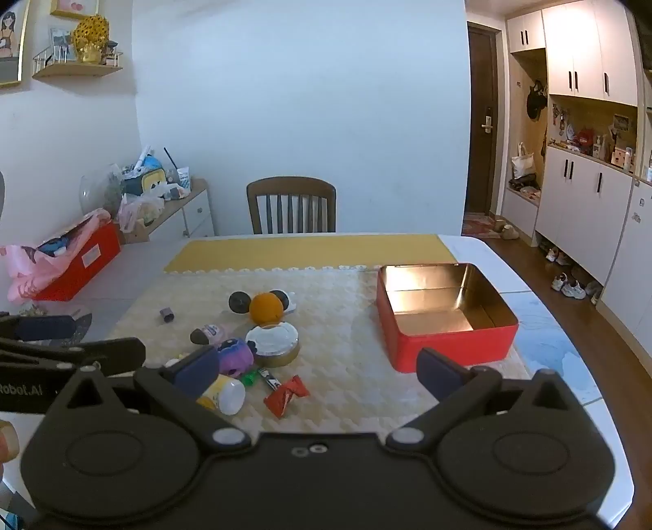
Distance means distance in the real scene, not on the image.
<question>Say how far the spot at (459, 298) is from the spot at (253, 170). Tell me briefly.</question>
<answer>roughly 113 cm</answer>
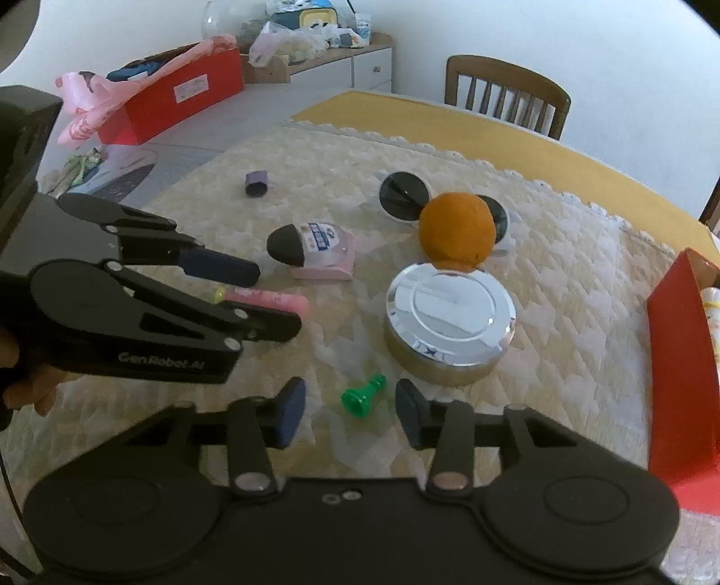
<question>Say how far the spot at (604, 445) is from the spot at (622, 262). Tell me briefly.</question>
<answer>roughly 18 cm</answer>
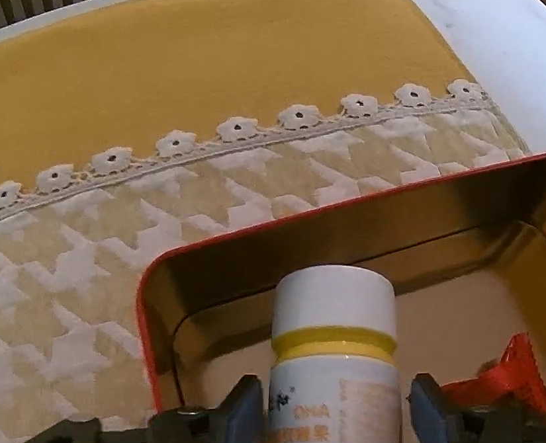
<question>Say how far the spot at (28, 151) is from the spot at (69, 365). Tell me briefly.</question>
<answer>roughly 14 cm</answer>
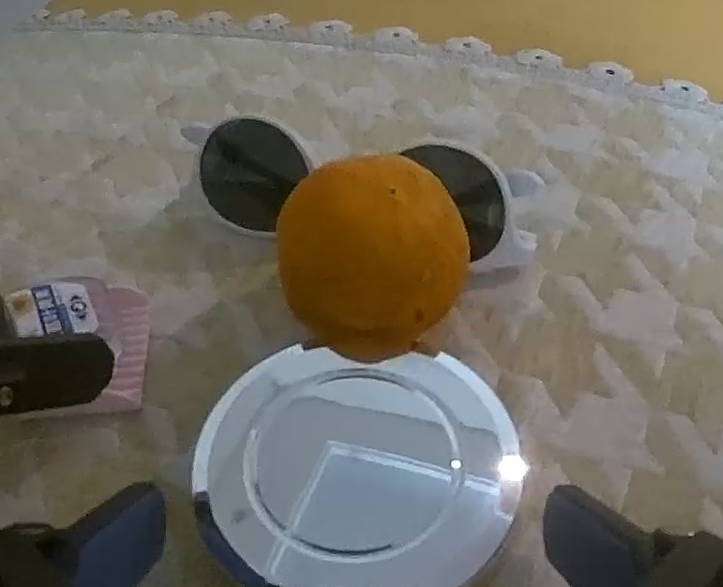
<question>Say how far the spot at (436, 99) is from the spot at (292, 474). Tell me briefly.</question>
<answer>roughly 19 cm</answer>
